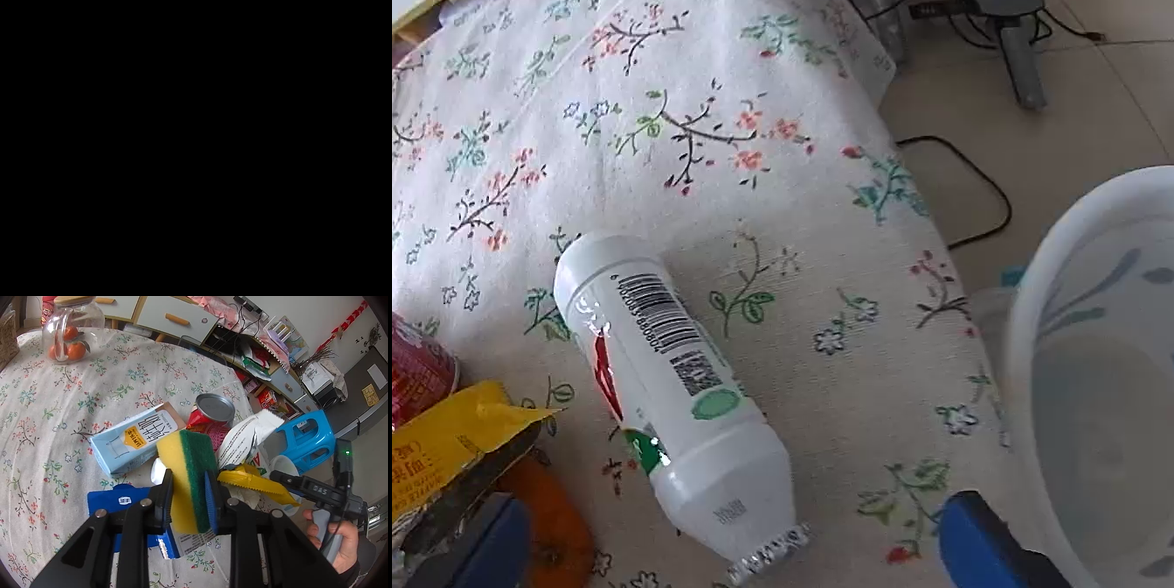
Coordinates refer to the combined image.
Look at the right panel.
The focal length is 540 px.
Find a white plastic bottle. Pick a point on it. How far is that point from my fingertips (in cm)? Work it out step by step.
Where the fingertips would meet: at (741, 498), depth: about 12.9 cm
White plastic bottle: at (672, 397), depth: about 13.9 cm
Forward = object depth - fingertip depth = 13.9 - 12.9 = 1.0 cm
Right of the fingertips: about -1.8 cm
Down from the fingertips: about -2.4 cm
Distance = sqrt(forward^2 + right^2 + down^2) = sqrt(1.0^2 + (-1.8)^2 + (-2.4)^2) = 3.2 cm
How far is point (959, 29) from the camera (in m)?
0.556
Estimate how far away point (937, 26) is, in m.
0.567
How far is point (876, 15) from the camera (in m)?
0.503
